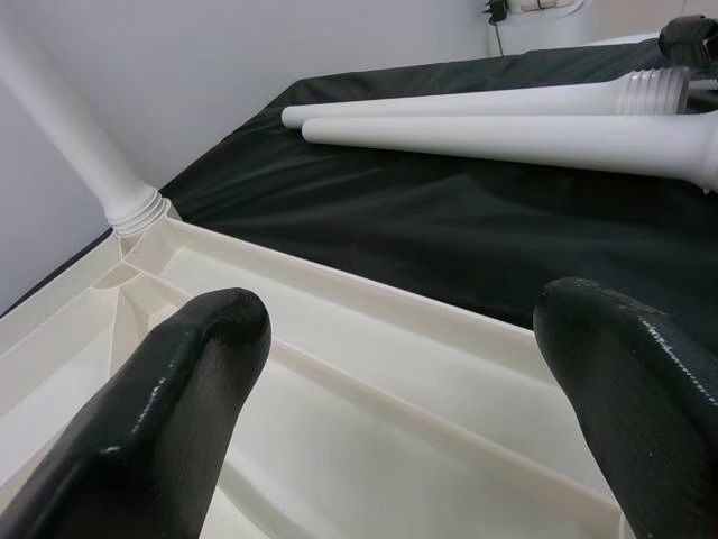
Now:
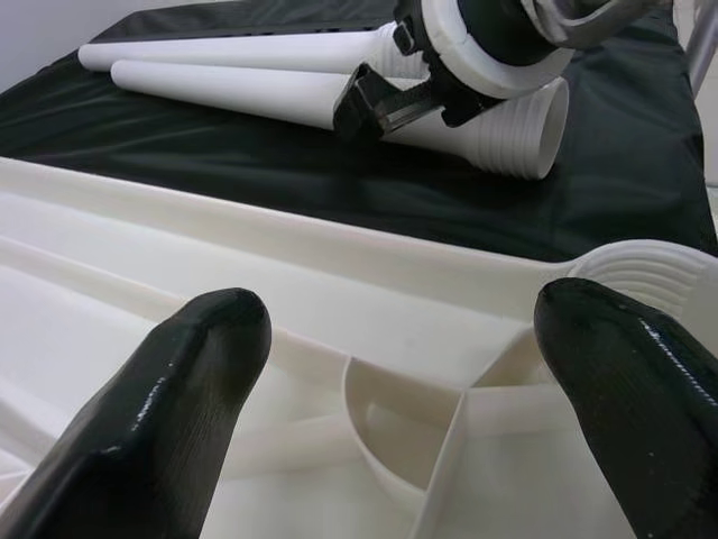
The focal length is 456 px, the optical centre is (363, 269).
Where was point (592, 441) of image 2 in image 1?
on the gripper
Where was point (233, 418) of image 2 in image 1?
on the gripper
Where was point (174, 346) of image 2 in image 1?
on the gripper
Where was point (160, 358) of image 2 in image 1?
on the gripper
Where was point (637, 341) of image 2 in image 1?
on the gripper
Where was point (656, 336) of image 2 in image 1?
on the gripper
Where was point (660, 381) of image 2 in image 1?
on the gripper
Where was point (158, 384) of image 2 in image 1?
on the gripper
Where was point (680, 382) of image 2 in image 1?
on the gripper
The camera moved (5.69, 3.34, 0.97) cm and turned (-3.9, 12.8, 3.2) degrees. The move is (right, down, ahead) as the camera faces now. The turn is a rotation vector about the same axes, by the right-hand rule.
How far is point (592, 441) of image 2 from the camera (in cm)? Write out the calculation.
Match in image 1: it moves with the camera, so can't triangulate
Depth by eye: about 8.2 cm
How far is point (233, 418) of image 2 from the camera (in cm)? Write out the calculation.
Match in image 1: it moves with the camera, so can't triangulate
Depth by eye: about 8.8 cm
